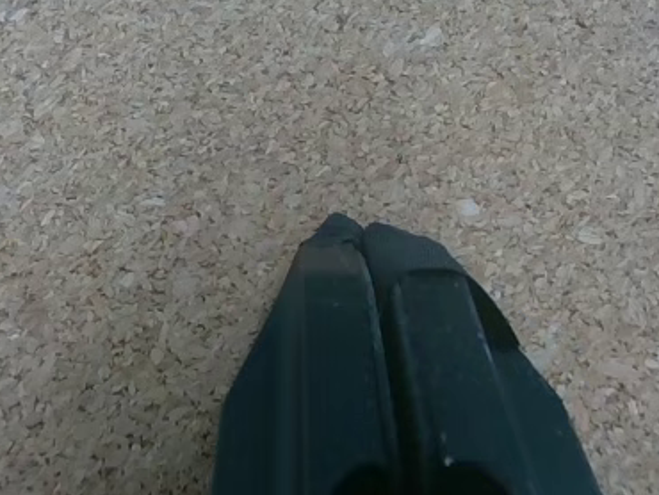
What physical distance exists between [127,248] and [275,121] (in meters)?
0.032

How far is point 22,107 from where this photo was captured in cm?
11.4

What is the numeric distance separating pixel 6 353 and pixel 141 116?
0.140 feet

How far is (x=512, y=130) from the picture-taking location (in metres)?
0.117

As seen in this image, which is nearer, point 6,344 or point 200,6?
point 6,344

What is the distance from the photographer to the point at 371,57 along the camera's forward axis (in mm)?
122

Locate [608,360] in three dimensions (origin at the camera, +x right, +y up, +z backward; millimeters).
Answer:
(39, -16, -101)

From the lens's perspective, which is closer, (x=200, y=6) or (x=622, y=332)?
(x=622, y=332)

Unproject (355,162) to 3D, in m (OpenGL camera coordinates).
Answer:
(0.004, 0.014, -0.113)

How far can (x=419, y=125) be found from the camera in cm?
11.6

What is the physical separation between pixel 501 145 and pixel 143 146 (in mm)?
59

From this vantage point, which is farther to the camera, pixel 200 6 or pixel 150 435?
pixel 200 6

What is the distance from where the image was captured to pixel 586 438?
0.096 m

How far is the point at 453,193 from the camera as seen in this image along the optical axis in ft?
0.365

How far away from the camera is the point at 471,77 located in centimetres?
12.1

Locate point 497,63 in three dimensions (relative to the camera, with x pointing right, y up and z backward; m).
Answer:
(0.030, 0.033, -0.123)

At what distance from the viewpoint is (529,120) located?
4.65 inches

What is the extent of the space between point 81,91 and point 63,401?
0.052 metres

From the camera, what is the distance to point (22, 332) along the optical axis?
98 millimetres

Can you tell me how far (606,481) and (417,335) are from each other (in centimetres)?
4.2

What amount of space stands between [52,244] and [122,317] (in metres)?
0.016
